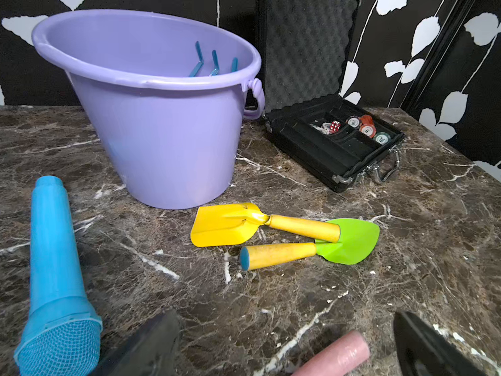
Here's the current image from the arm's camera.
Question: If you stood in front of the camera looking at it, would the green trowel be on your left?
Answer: yes

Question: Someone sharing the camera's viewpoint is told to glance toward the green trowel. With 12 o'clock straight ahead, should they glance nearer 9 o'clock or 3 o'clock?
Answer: 3 o'clock

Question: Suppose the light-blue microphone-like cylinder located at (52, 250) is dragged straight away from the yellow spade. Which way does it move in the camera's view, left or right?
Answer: left

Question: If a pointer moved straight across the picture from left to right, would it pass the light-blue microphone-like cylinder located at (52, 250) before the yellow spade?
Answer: yes

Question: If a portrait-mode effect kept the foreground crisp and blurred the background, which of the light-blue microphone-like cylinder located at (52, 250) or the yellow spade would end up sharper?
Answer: the light-blue microphone-like cylinder

